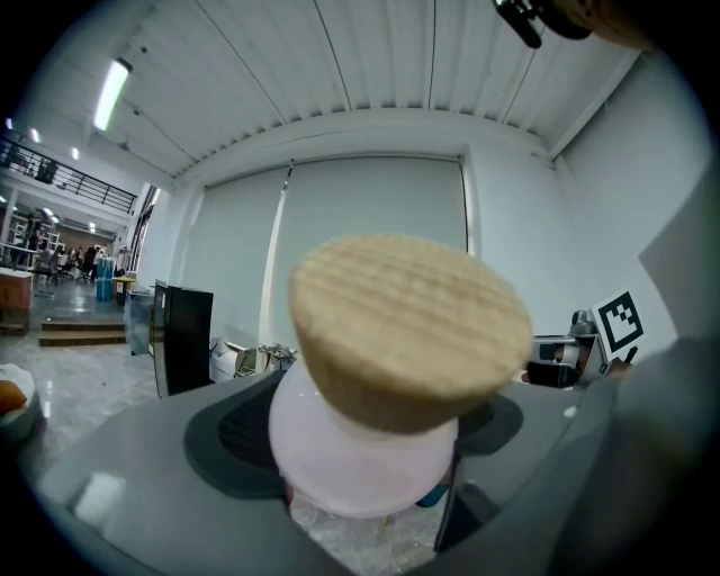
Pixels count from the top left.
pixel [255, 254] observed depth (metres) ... 1.57
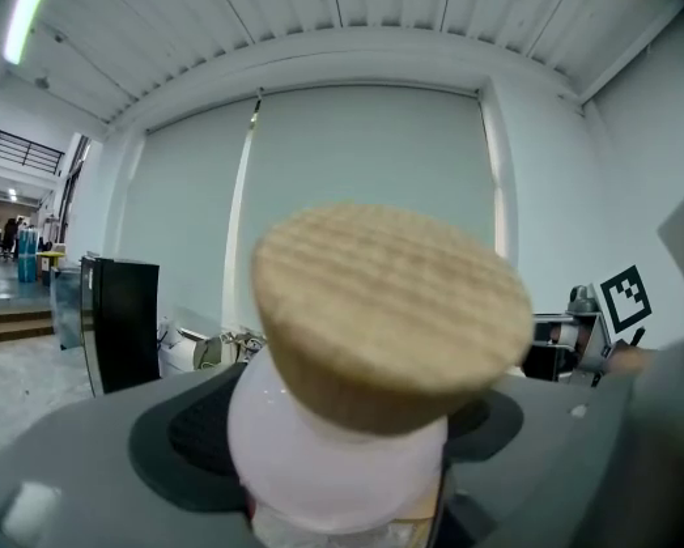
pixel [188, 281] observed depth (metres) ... 1.34
